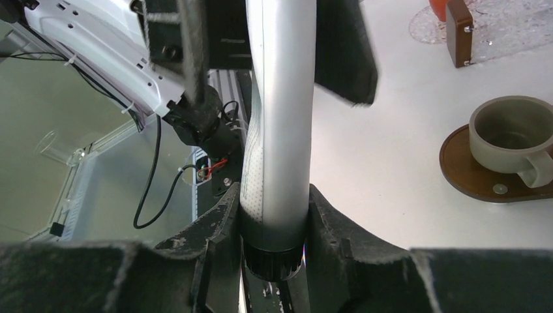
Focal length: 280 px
Input: Estimate the distance from the camera to the surface at (161, 13).
a: 250 mm
b: 127 mm
Output: b
Input: Answer this for the image: the surface at (216, 268) closer to the camera than the surface at (300, 154)?
a: Yes
b: No
Output: a
Input: distance from camera to the surface at (486, 28)?
a: 227 mm
b: 86 mm
c: 368 mm
d: 140 mm
Output: c
Input: Tell me the depth offset from the surface at (228, 269) to the surface at (470, 61).
a: 150 mm
b: 307 mm
Output: b
